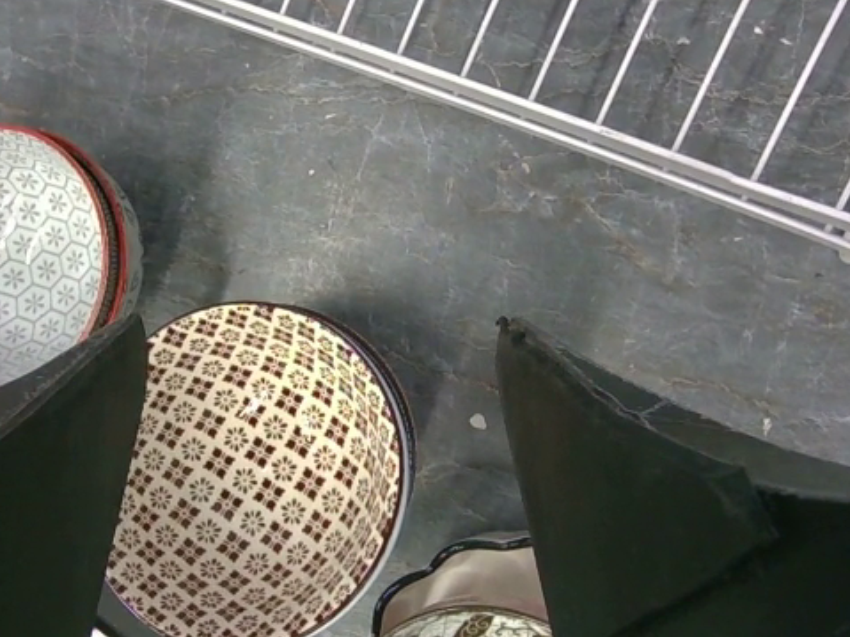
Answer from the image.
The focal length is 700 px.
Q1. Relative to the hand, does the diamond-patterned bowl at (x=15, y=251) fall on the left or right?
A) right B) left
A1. B) left

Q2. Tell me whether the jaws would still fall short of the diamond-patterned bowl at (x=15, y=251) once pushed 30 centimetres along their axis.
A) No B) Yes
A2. A) No

